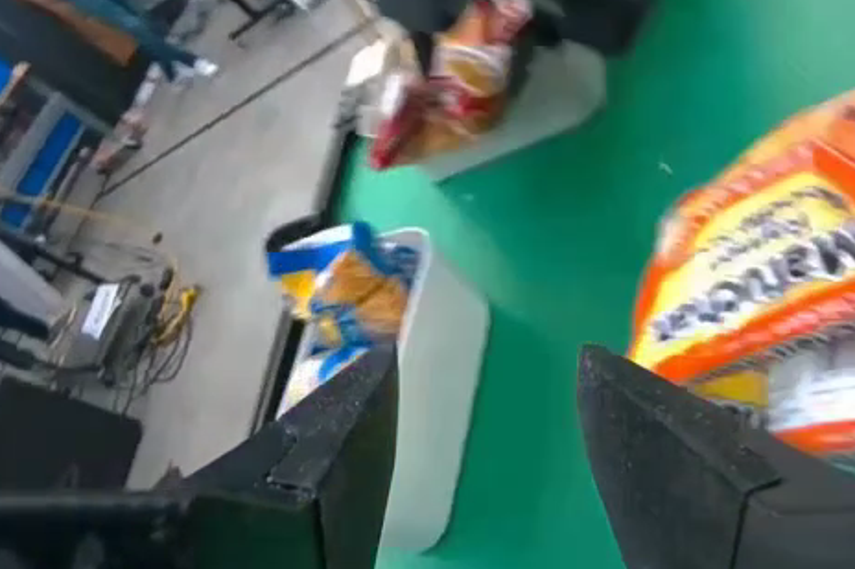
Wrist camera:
am i left of the orange plastic noodle packet at (844,225)
A) Yes
B) No
A
How far in the gripper's pointing direction does the orange plastic noodle packet at (844,225) lie beyond the fingertips?
A) 4 cm
B) 5 cm
C) 8 cm
C
